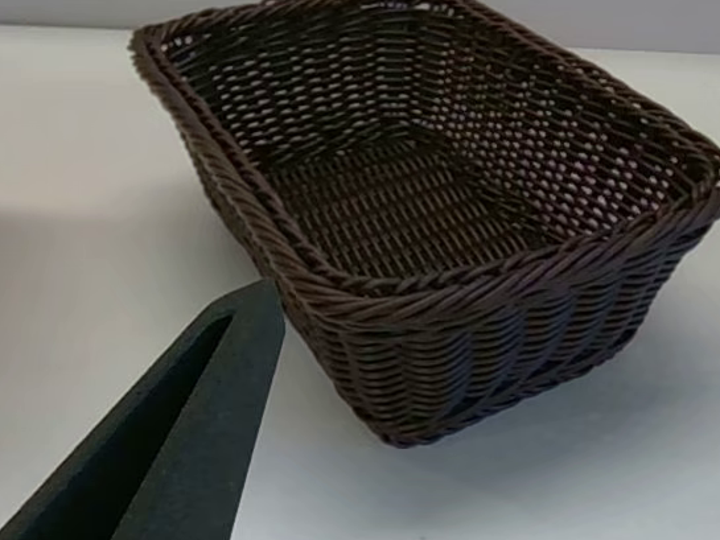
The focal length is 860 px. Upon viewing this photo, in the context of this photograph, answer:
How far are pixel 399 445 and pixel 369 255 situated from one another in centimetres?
13.4

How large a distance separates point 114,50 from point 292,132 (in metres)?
0.301

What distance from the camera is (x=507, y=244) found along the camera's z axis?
0.471 metres

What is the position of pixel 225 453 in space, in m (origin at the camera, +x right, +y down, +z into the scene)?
(-0.015, 0.022, 0.105)

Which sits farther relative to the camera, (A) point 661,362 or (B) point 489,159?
(B) point 489,159

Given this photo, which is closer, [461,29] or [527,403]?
[527,403]

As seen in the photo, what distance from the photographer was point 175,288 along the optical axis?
19.61 inches

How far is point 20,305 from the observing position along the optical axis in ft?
1.631

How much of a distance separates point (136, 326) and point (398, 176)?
178 mm

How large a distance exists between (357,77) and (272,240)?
24.6 centimetres

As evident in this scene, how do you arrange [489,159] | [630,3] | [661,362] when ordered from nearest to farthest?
[661,362], [489,159], [630,3]

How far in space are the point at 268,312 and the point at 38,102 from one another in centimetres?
64.9

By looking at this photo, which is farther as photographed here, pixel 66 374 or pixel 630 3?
pixel 630 3

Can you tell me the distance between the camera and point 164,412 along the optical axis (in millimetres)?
101

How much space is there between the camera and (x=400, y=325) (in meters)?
0.303

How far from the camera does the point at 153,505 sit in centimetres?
8.6

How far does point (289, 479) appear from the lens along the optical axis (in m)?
0.374

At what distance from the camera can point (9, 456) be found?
0.404m

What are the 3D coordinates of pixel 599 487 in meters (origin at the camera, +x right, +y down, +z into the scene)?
(0.102, 0.093, 0.347)

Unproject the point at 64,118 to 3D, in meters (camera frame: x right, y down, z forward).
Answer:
(-0.208, -0.108, 0.684)

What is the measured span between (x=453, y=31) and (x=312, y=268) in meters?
0.265

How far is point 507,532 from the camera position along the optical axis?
0.335 m

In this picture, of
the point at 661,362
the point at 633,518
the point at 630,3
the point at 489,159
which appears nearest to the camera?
the point at 633,518
